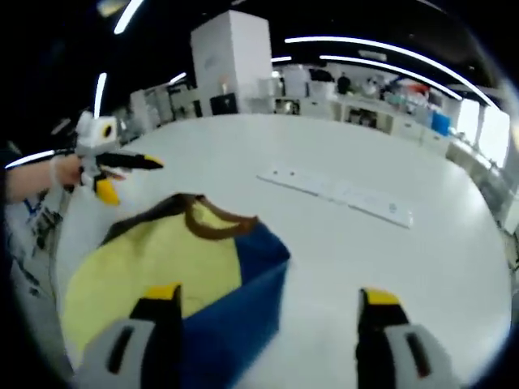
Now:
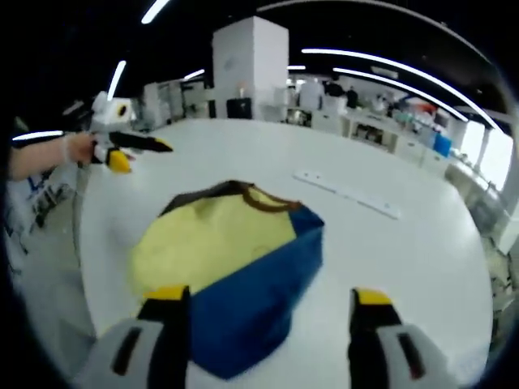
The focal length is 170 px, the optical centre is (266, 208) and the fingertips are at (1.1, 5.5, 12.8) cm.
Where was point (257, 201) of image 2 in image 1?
[199, 223]
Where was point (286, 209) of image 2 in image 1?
[233, 233]
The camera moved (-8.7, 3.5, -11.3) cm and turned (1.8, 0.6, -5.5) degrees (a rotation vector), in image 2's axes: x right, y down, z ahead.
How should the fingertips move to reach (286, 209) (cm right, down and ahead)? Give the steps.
Same point in image 1: (233, 233)
Lens distortion: small
With the camera's turn undone = (233, 233) rotated by (-1.8, -0.6, 5.5) degrees = (228, 235)
Disparity in x = 228 - 286 = -58 px
Pixels from centre = 228 - 266 = -38 px
Depth = (focal length · move right - pixels from centre · move ahead) / disparity = (170 · (-8.7) - (-38) · (-11.3)) / (-58) = (-1479 - 429.4) / (-58) = -1908.4 / (-58) = 32.9 cm
Right of the camera = (x - centre x) · depth / focal length = (286 - 266) · 32.9 / 170 = 3.9 cm
Down from the camera = (y - centre y) · depth / focal length = (209 - 208) · 32.9 / 170 = 0.2 cm
From the fingertips = (right, down, depth) - fingertips = (3.9, 0.2, 32.9) - (1.1, 5.5, 12.8) = (2.8, -5.3, 20.1) cm
Between the fingers? no
